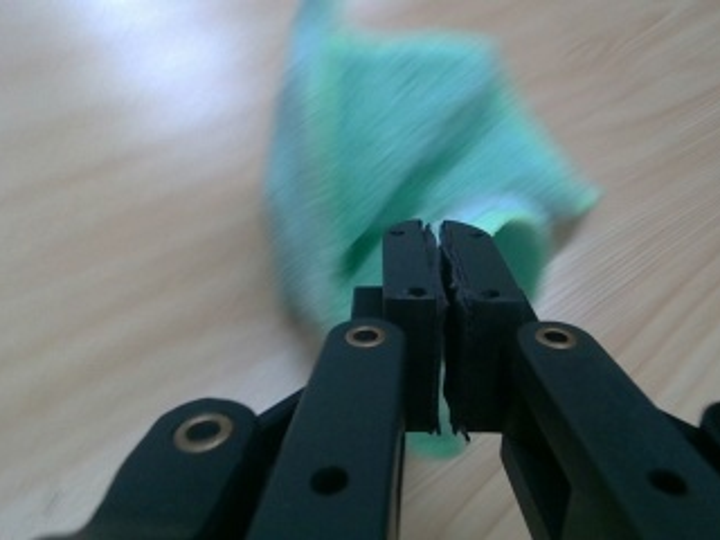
The spot at 75,84 is at a depth of 27.5 centimetres.
The range from the camera to the spot at 586,232 is 24.4 centimetres.
In this image, the depth of the spot at 482,304 is roughly 8.0 centimetres.
